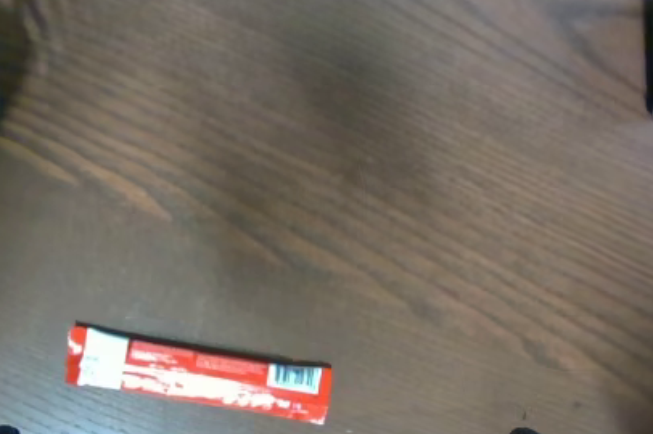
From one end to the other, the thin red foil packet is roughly 159 mm.
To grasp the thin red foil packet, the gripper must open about 33 mm.
